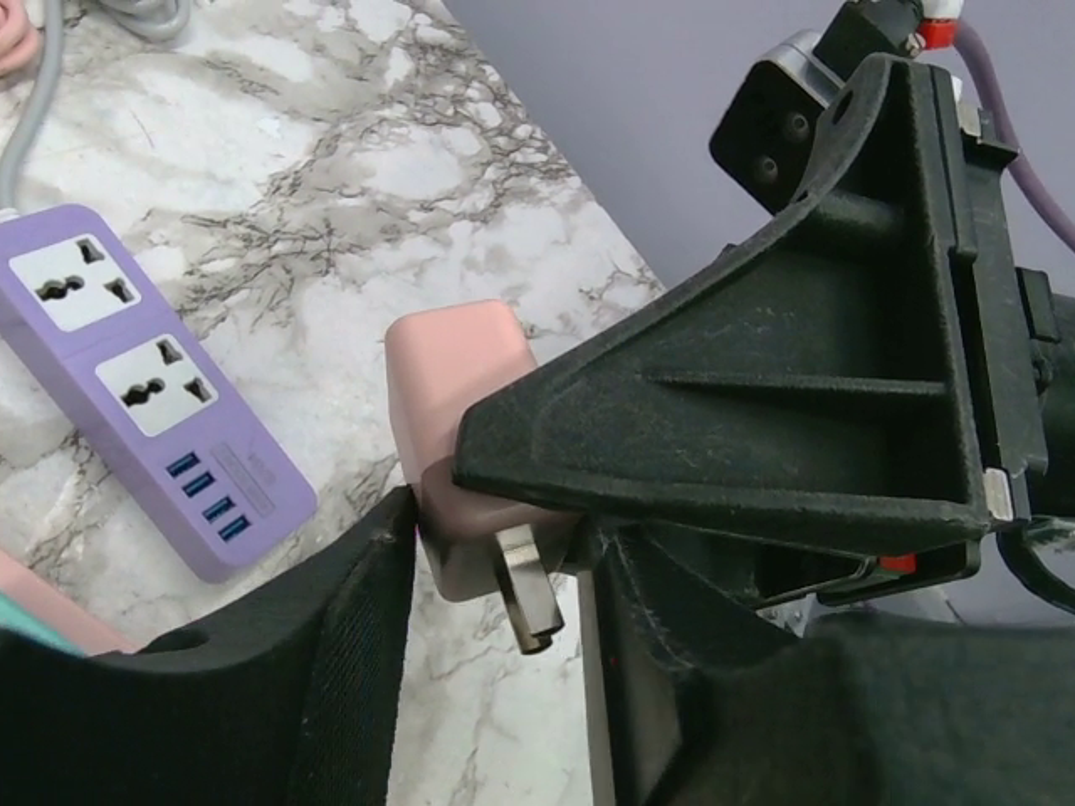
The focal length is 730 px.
camera to the purple power strip near (x=64, y=294) distance pls
[cm] Tell me briefly. -> The camera sees the purple power strip near (x=64, y=294) at a depth of 27.4 centimetres.
Determine the length of the purple power strip near (x=64, y=294). [cm] Tell me briefly. -> Tip to tip, the purple power strip near (x=64, y=294) measures about 15.8 centimetres.
Could you tell me the width of the purple power strip near (x=64, y=294) (cm)? Tell me briefly. -> The span of the purple power strip near (x=64, y=294) from edge to edge is 5.5 centimetres.
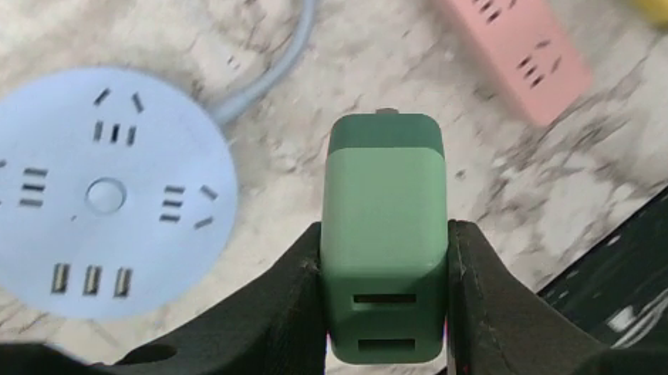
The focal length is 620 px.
camera to the green plug near (x=384, y=220) distance pls
[cm] Tell me briefly. -> The camera sees the green plug near (x=384, y=220) at a depth of 12.6 centimetres.
Determine the length of the green plug near (x=384, y=220). [cm] Tell me briefly. -> Tip to tip, the green plug near (x=384, y=220) measures about 5.6 centimetres.
Could you tell me the width of the green plug near (x=384, y=220) (cm)? Tell me briefly. -> The span of the green plug near (x=384, y=220) from edge to edge is 2.5 centimetres.
